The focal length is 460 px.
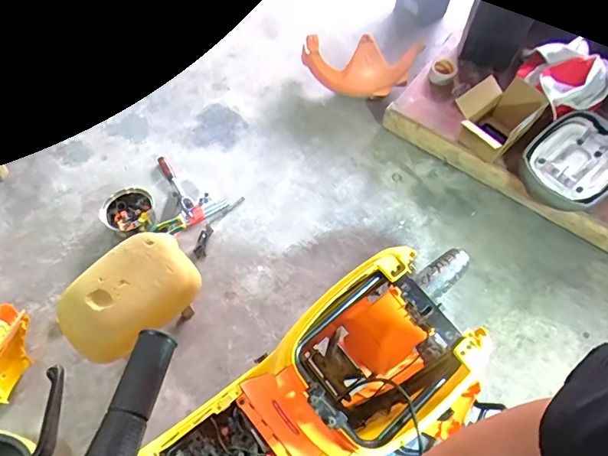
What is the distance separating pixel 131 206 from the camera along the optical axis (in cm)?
150.6

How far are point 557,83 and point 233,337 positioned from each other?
130.9 centimetres

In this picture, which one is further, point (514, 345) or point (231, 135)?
point (231, 135)

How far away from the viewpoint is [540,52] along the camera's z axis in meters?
1.487

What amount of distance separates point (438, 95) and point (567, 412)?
149.5 centimetres

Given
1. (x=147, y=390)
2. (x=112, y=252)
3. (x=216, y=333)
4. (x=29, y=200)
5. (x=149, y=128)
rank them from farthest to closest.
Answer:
(x=149, y=128) > (x=29, y=200) > (x=216, y=333) > (x=112, y=252) > (x=147, y=390)

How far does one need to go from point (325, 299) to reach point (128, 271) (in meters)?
0.578

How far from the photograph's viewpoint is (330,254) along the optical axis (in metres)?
1.493

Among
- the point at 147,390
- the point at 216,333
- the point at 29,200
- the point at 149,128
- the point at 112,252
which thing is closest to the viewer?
the point at 147,390

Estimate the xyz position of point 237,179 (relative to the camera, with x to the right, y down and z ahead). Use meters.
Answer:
(-0.232, -0.170, 1.613)

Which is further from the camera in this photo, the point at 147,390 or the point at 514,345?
the point at 514,345

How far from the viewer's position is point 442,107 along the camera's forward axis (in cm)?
160.9

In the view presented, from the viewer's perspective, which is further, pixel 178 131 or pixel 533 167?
pixel 178 131

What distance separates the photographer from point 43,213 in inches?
60.22

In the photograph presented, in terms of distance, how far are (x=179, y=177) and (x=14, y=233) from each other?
549 mm

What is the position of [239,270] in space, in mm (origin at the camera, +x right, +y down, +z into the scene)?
(-204, 134, 1452)

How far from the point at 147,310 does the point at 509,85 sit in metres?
1.355

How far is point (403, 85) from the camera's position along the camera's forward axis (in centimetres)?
171.6

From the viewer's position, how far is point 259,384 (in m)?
1.011

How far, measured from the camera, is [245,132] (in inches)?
67.82

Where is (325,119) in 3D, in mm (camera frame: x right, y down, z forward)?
(84, -415, 1763)

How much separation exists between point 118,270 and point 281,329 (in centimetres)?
50.2

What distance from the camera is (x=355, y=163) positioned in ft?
5.472
